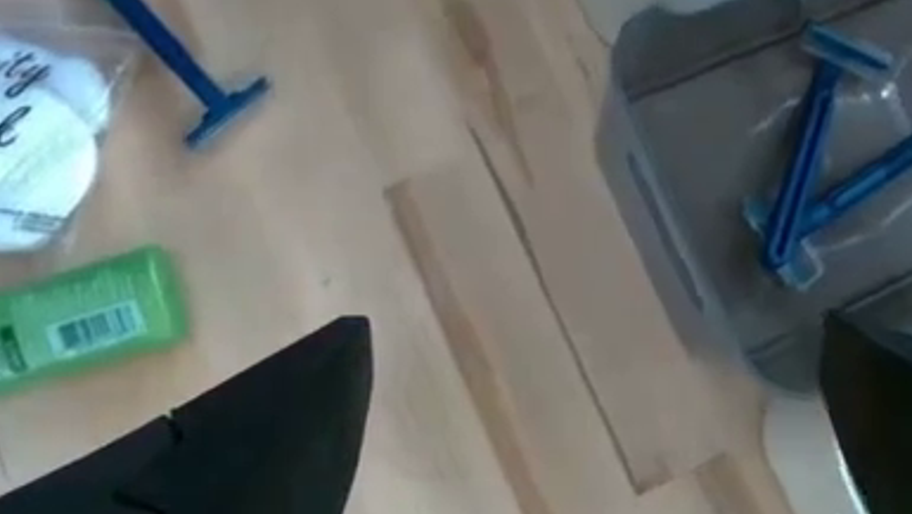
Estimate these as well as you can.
The lateral shift required before the jaws line up with the small green bottle at <15, 337> is 19.2 cm to the left.
For the fingertips to be even with the small green bottle at <15, 337>, the arm must advance 13.8 cm.
